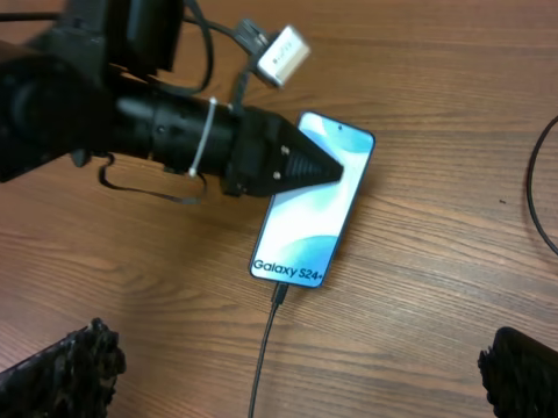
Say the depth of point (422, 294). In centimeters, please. 38.3
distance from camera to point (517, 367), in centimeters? 8.0
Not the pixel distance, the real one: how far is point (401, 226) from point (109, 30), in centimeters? 32.3
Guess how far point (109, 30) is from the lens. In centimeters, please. 23.6
